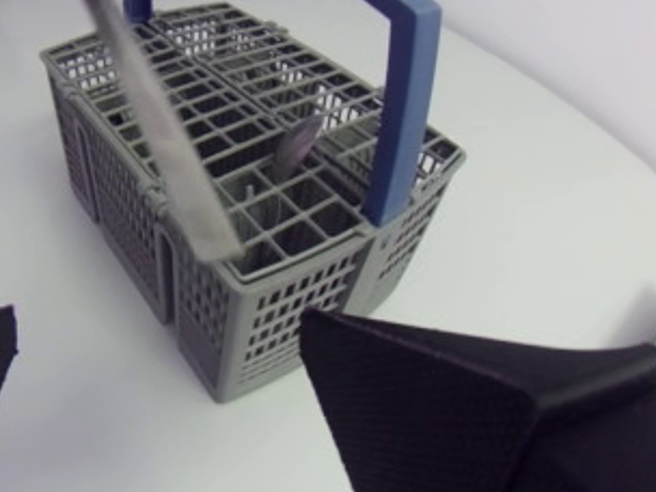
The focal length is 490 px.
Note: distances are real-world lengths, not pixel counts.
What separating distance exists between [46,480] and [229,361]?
119 mm

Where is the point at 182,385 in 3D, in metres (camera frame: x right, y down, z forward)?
(-0.078, 0.080, 0.260)

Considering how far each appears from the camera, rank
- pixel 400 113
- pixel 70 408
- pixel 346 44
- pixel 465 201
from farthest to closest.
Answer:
pixel 346 44, pixel 465 201, pixel 70 408, pixel 400 113

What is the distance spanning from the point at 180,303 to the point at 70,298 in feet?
0.331

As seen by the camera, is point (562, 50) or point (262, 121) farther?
point (562, 50)

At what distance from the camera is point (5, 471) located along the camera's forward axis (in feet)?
0.648

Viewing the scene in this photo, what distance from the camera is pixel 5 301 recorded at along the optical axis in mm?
261

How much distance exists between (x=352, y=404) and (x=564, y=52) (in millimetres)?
657

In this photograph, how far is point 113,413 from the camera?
0.781ft

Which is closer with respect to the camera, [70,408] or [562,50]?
[70,408]

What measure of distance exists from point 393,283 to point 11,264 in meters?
0.253

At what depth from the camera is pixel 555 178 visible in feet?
1.547

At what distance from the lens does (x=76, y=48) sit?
0.847ft

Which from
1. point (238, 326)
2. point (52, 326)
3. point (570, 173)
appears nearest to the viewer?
point (238, 326)

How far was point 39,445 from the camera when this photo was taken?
21.3cm

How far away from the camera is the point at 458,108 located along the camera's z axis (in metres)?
0.518

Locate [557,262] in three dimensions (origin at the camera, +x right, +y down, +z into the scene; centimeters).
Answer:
(20.1, 1.8, 39.1)

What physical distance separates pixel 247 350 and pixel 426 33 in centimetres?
14.5

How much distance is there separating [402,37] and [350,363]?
4.23 inches

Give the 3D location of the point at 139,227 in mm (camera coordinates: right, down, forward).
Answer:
(-92, -8, 228)

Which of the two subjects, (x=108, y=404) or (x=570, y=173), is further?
(x=570, y=173)

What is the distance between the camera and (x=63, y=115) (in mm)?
254

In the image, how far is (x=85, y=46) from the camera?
0.262m
